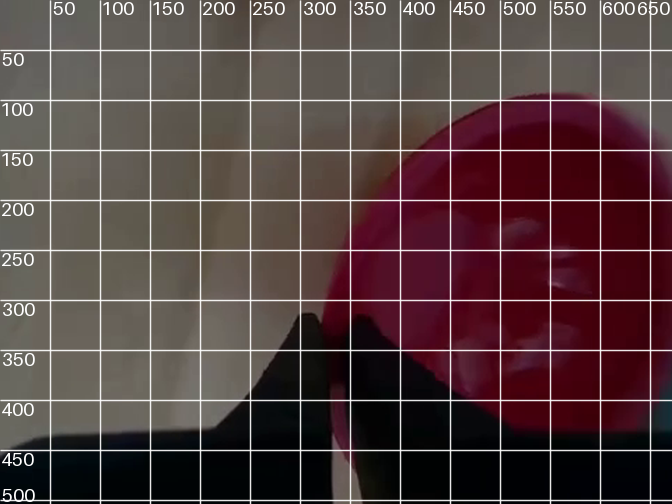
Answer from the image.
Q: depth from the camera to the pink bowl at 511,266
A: 148 mm
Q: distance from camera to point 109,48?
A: 126 mm
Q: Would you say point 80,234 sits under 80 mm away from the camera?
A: No
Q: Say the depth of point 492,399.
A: 150 mm
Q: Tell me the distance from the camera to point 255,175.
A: 147 mm
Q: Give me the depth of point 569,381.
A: 153 mm
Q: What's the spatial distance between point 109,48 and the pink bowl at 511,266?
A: 138 mm
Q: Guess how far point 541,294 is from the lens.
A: 151 mm
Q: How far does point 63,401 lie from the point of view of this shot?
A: 145 mm
